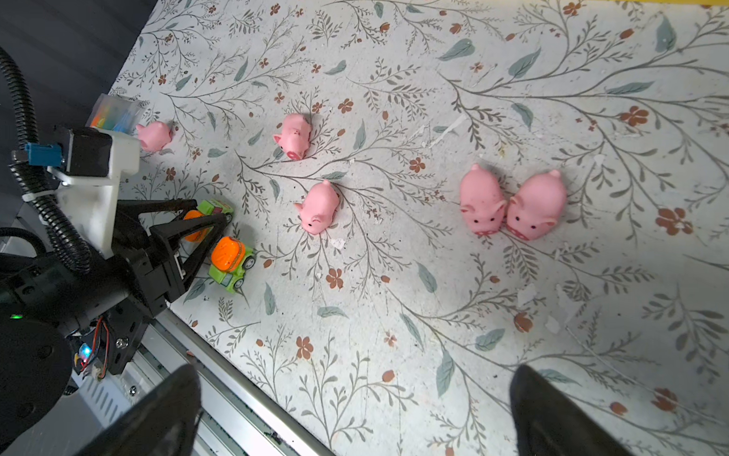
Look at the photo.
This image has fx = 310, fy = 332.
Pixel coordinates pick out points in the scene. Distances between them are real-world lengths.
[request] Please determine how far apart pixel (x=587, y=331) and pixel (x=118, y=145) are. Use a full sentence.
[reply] The distance from pixel (x=587, y=331) to pixel (x=118, y=145) is 35.4 centimetres.
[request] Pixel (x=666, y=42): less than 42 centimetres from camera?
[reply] yes
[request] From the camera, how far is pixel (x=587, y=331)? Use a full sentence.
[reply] The range from the camera to pixel (x=587, y=331) is 21.9 centimetres.
